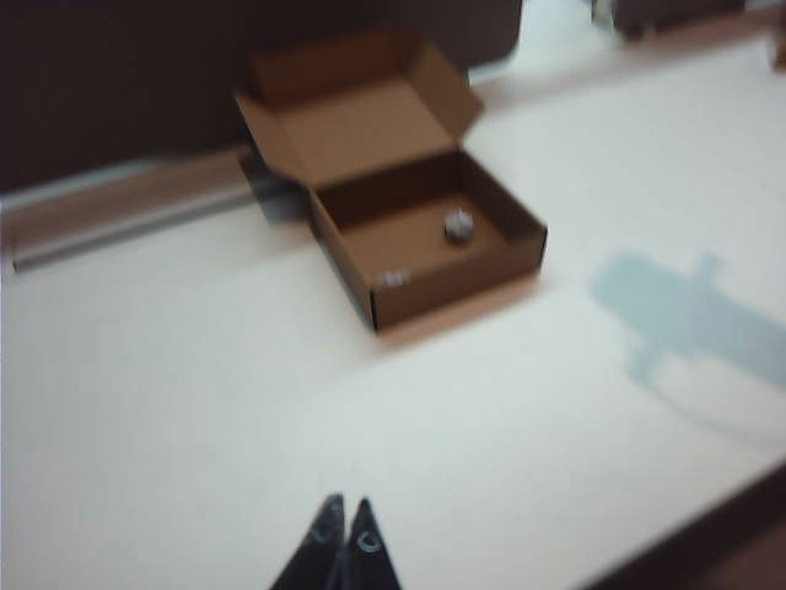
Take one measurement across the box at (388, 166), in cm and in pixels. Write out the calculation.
Real span ≈ 23.3 cm
Opposite edges: (311, 207), (471, 123)
Span in pixels = √((471 − 311)² + (207 − 123)²) = 181 px
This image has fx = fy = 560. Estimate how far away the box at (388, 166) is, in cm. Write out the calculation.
Distance from the camera = focal length × real span ÷ span in pixels = 560 × 23.3 ÷ 181 = 72.1 cm
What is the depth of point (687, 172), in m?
0.75
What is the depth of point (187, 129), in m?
0.78
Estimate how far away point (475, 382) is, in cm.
53.0
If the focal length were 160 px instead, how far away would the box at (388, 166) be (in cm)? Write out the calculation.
Distance from the camera = focal length × real span ÷ span in pixels = 160 × 23.3 ÷ 181 = 20.6 cm
